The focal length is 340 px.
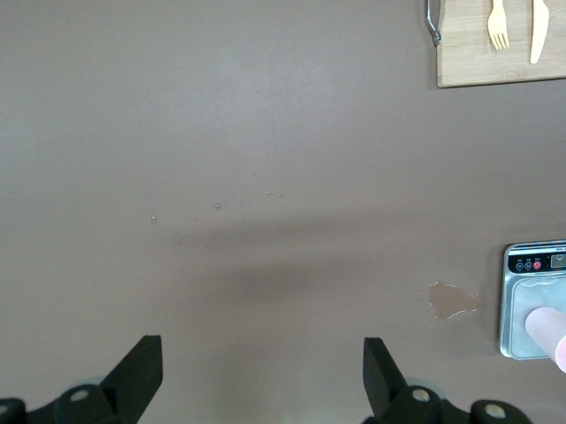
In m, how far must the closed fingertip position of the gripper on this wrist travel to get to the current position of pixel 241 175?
0.40

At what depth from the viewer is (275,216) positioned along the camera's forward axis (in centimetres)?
55.1

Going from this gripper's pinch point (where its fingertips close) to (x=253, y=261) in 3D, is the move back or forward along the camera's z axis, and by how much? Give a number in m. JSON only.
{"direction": "forward", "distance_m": 0.399}

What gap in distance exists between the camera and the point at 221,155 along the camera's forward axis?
0.53 metres

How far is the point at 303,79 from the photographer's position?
0.51 m

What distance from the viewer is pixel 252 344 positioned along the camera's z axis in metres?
0.59

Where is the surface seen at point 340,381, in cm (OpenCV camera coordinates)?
(9.7, 29.5, 60.9)

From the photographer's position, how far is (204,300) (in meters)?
0.57

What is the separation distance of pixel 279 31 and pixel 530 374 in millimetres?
727

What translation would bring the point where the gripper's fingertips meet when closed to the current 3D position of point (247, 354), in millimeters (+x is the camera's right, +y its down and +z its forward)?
(-57, 180, 431)

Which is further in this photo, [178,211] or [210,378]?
[210,378]

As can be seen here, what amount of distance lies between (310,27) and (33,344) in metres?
0.69

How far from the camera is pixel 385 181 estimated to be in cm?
54.4

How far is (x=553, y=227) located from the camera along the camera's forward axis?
56.4cm

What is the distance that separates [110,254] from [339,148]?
40.6cm

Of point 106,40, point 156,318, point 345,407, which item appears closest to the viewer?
point 106,40

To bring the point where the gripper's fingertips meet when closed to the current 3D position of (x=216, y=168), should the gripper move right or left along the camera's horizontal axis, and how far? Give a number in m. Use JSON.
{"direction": "left", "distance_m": 0.098}

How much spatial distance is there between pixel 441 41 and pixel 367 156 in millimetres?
197

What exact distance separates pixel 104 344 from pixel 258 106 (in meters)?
0.48

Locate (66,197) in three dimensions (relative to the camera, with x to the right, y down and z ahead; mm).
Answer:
(-345, -29, 536)

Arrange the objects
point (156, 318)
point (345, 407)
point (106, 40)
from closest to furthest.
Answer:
1. point (106, 40)
2. point (156, 318)
3. point (345, 407)

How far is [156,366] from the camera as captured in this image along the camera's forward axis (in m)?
0.15

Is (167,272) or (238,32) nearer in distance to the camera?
(238,32)

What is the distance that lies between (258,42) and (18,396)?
722mm

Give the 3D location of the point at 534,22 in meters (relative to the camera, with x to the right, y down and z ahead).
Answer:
(0.363, -0.283, 0.498)

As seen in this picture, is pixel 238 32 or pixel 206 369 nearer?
pixel 238 32

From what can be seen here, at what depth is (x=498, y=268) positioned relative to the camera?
576 mm
